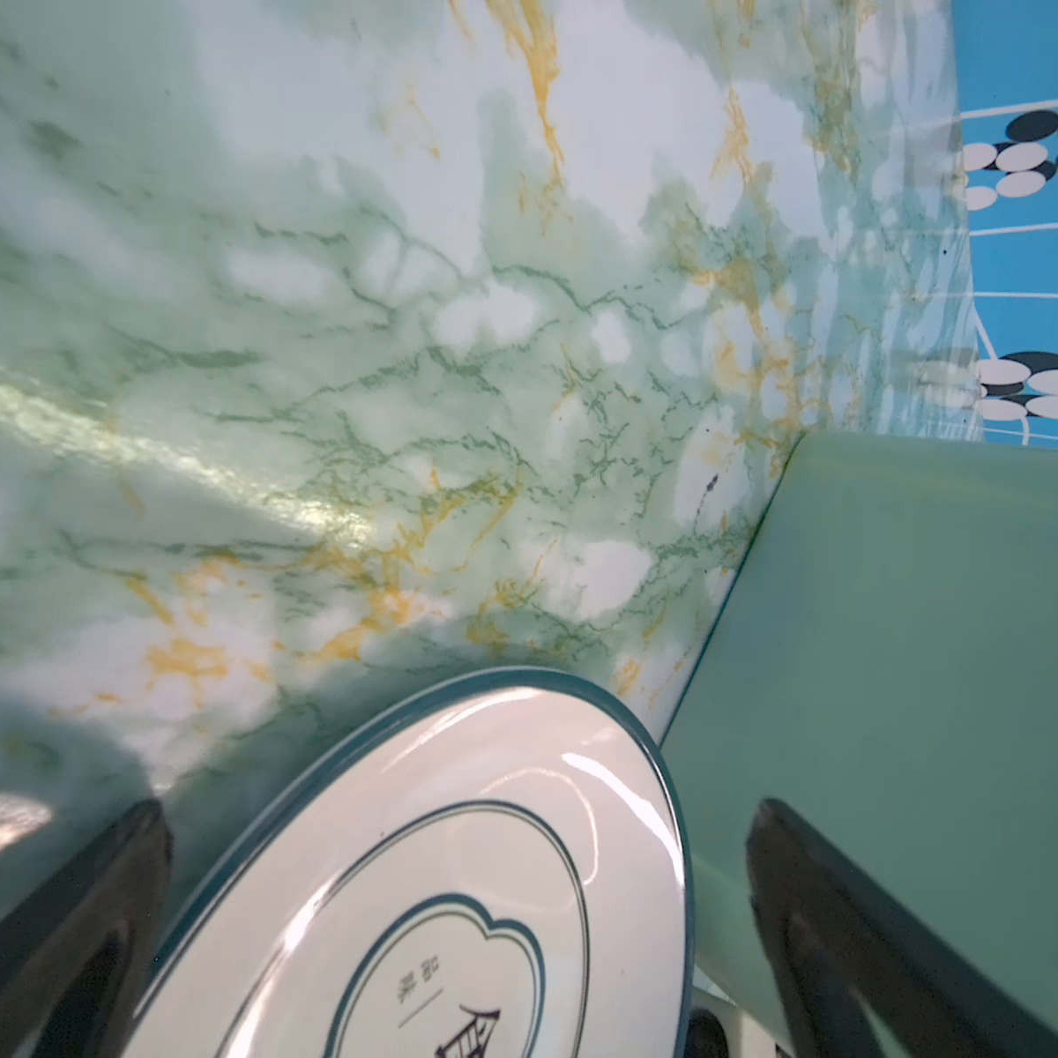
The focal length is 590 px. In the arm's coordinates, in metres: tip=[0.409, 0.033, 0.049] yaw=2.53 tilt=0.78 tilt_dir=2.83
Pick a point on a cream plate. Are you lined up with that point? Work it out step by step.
Cream plate: at (445, 905)
Spot straight below the gripper: (365, 760)
Gap right in the image: about 0.021 m
Gap up in the image: about -0.049 m
Image right, in the arm's axes = (cos(yaw), sin(yaw)) = (cos(2.53), sin(2.53)) = (-0.819, 0.574)
Image up, in the arm's axes = (-sin(yaw), cos(yaw)) = (-0.574, -0.819)
Move = gap right * image right + gap up * image up = 0.021 * (-0.819, 0.574) + (-0.049) * (-0.574, -0.819) = (0.011, 0.052) m
New position = tip + move = (0.409, 0.033) + (0.011, 0.052) = (0.420, 0.085) m
Length of the move = sqrt(0.011^2 + 0.052^2) = 0.053 m
Lined up (within 0.02 m)? 0.053 >= 0.02, so no
